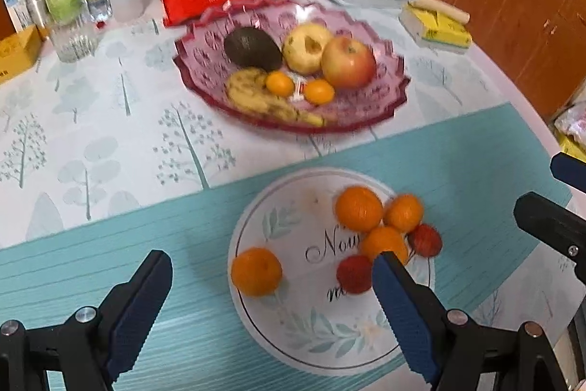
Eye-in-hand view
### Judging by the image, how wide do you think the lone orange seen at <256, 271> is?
I'd put it at 4.0 centimeters.

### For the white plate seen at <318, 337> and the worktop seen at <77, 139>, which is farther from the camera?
I think the worktop.

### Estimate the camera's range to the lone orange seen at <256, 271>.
21.9 centimeters.

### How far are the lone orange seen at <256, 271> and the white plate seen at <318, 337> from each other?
approx 8.2 centimeters

